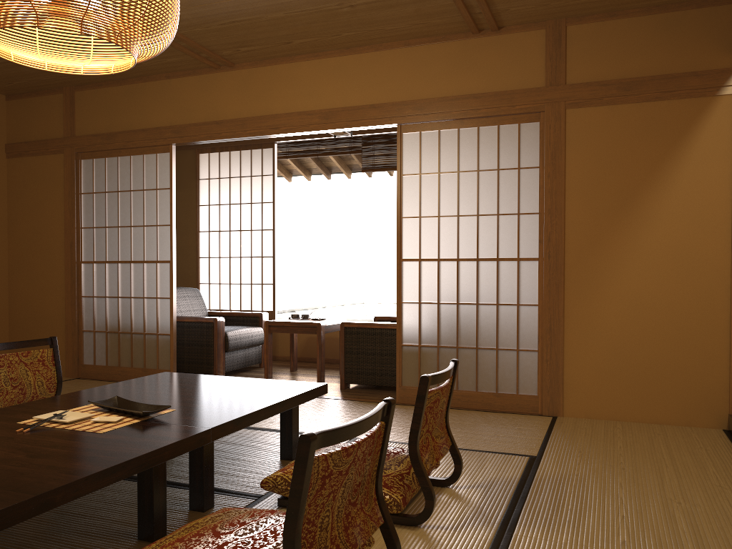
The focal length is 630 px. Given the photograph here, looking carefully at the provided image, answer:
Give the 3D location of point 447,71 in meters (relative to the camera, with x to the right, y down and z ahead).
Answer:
(0.54, -1.45, 4.24)

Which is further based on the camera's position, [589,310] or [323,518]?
[589,310]

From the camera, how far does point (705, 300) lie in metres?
3.71

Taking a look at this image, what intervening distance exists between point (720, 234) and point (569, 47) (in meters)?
1.45

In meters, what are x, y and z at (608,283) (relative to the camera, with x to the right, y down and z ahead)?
(1.49, -0.02, 3.90)

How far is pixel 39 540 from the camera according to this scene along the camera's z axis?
2.15 metres

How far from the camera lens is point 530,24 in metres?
4.03

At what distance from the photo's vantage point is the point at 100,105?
531 centimetres

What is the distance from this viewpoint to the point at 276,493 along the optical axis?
8.01 ft

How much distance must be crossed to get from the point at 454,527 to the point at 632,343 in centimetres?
213

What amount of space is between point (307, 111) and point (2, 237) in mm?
3145

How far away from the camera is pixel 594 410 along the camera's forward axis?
395 centimetres

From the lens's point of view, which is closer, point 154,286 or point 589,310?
point 589,310

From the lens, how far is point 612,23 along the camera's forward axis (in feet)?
12.7

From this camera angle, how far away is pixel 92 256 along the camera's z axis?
8.90 m

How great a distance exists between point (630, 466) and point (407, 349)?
13.1 feet

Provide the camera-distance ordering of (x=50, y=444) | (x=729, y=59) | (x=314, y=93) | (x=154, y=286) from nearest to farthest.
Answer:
1. (x=50, y=444)
2. (x=729, y=59)
3. (x=314, y=93)
4. (x=154, y=286)

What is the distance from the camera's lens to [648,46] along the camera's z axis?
380 cm

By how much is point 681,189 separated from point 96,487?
3475 mm

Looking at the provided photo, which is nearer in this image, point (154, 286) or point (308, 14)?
point (308, 14)

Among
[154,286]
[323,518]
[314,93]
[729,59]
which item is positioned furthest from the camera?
[154,286]

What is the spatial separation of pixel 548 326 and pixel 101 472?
2.96 meters

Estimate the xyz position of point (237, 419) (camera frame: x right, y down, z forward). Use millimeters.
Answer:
(-488, 502, 2408)
